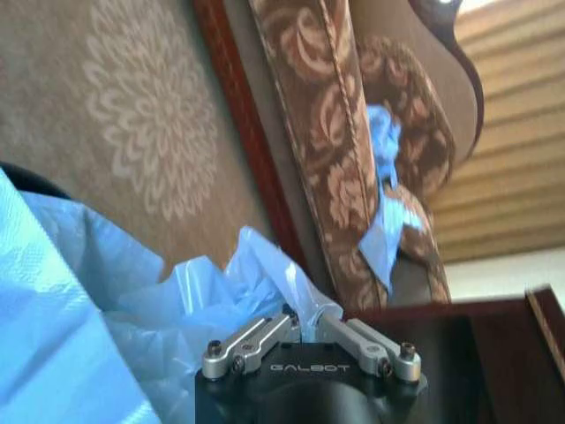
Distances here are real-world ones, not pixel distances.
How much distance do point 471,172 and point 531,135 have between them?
454 mm

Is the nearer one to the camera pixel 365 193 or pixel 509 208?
pixel 365 193

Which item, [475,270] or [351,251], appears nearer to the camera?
[351,251]

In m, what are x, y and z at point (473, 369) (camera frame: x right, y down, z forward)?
(0.393, 0.245, 0.597)

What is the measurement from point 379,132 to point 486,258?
221.9 centimetres

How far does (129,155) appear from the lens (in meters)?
0.623

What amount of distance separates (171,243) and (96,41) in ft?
1.172

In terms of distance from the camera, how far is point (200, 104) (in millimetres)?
880

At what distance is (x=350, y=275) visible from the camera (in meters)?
1.064

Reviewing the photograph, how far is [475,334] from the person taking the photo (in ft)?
2.081

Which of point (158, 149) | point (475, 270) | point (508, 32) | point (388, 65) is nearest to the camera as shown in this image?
point (158, 149)

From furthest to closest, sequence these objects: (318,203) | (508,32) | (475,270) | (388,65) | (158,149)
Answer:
(475,270)
(508,32)
(388,65)
(318,203)
(158,149)

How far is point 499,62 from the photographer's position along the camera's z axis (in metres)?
2.065

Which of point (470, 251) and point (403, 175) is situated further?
point (470, 251)

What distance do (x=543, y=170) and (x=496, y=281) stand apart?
803 millimetres

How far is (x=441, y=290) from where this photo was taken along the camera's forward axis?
134.9 cm

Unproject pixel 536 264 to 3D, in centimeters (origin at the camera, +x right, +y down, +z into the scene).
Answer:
(218.8, 33.3, 249.4)

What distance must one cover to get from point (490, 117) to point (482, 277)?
1052 mm

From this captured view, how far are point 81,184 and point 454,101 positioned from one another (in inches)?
71.31

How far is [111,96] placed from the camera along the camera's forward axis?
0.596m

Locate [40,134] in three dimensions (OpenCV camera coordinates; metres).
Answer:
(-0.401, -0.097, 0.464)

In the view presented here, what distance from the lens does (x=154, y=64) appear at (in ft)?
2.356

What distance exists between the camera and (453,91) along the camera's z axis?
1630 millimetres
